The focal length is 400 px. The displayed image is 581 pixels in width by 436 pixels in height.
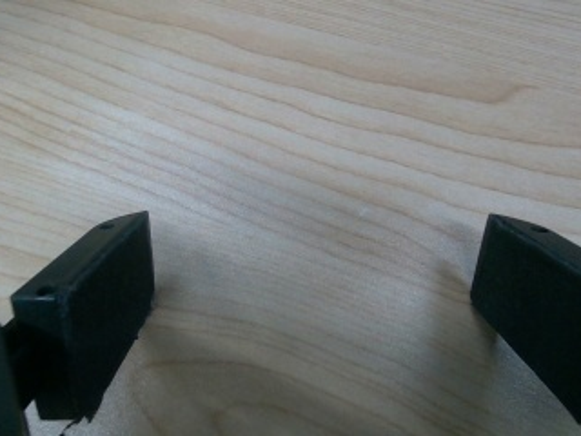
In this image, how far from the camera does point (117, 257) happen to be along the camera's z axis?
0.07m

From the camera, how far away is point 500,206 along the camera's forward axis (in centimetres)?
11.7

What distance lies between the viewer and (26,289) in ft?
0.19

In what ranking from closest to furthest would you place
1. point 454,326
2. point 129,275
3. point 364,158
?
point 129,275 → point 454,326 → point 364,158

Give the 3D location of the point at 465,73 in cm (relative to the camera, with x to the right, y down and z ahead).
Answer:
(6.1, -5.1, 14.0)

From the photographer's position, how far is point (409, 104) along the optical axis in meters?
0.13

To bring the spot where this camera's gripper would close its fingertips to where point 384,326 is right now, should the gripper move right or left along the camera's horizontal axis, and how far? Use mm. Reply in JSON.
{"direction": "right", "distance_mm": 19}

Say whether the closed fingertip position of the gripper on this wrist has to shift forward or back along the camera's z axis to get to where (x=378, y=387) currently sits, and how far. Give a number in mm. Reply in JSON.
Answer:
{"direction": "back", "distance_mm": 19}

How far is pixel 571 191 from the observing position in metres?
0.12

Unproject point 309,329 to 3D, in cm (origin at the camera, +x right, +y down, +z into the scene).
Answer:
(0.5, 2.8, 9.9)

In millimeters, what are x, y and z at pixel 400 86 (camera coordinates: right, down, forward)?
(37, -45, 137)

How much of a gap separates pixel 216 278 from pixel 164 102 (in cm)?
6.5

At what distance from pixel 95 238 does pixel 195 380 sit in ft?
0.14

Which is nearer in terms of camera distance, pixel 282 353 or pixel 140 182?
pixel 282 353

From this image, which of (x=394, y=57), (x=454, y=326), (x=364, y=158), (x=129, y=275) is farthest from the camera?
(x=394, y=57)

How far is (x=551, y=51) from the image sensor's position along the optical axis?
0.15m

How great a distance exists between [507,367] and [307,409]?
0.162ft

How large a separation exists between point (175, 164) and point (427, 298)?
0.268ft

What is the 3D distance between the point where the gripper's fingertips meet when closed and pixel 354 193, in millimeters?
21

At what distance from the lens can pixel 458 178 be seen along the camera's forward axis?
0.395ft

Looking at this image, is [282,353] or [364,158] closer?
[282,353]

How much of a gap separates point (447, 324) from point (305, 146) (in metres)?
0.06

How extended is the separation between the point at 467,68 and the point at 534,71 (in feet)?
0.08

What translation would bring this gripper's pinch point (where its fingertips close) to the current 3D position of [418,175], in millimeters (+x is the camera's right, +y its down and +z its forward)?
(34, -19, 8)

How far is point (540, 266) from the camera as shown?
7.3 cm

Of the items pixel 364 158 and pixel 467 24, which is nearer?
pixel 364 158

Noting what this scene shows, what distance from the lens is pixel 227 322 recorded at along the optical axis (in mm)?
99
